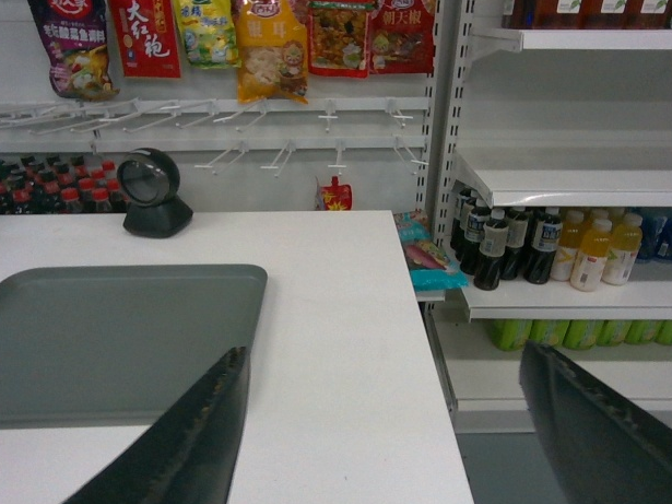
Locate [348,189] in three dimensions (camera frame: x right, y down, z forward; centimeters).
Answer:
(3.3, -16.7, 118.1)

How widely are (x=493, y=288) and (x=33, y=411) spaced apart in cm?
96.0

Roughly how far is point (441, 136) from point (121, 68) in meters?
0.820

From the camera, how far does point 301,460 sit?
36.0 cm

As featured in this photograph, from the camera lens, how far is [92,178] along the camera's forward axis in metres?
1.045

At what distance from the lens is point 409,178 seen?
1234mm

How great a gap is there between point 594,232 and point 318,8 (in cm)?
82.4

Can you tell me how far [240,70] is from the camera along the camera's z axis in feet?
3.465

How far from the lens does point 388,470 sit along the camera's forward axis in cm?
35.3

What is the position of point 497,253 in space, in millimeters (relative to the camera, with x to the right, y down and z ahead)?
(388, 3, 1044)

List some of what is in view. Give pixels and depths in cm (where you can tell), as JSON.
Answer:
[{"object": "tray", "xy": [105, 339]}, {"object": "white shelf", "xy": [574, 185]}, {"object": "checkout", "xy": [334, 319], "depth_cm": 52.4}]

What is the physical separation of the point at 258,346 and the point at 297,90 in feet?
2.476

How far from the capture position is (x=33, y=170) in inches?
42.58

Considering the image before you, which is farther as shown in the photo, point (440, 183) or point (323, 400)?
point (440, 183)

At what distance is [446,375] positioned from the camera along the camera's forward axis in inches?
46.14

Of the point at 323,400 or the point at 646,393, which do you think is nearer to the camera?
the point at 323,400

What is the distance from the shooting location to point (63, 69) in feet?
3.383

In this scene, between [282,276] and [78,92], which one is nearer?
[282,276]
